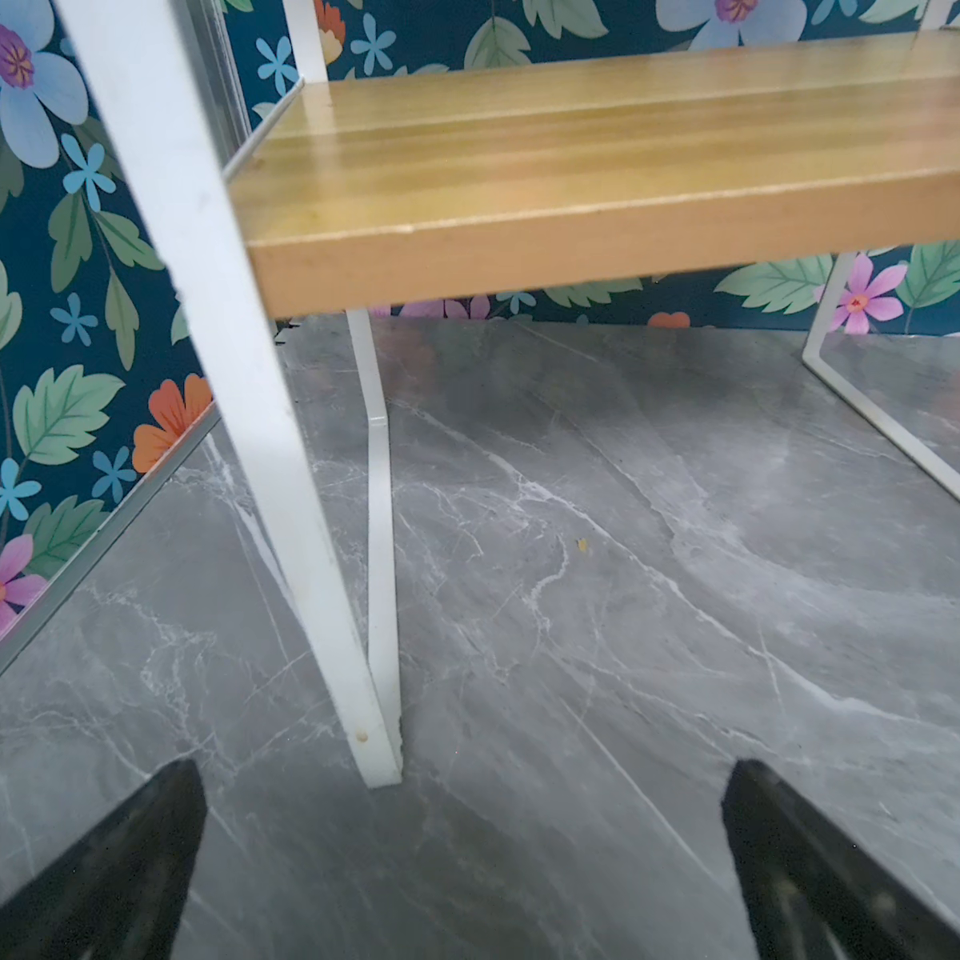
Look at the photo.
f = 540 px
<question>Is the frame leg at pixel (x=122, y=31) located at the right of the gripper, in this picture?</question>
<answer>no</answer>
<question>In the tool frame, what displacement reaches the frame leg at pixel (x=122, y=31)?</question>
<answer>1.5 inches to the left, then 4.1 inches up, then 0.6 inches forward</answer>
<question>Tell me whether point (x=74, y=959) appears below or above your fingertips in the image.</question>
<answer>below</answer>
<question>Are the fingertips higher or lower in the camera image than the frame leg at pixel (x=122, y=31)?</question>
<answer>lower</answer>
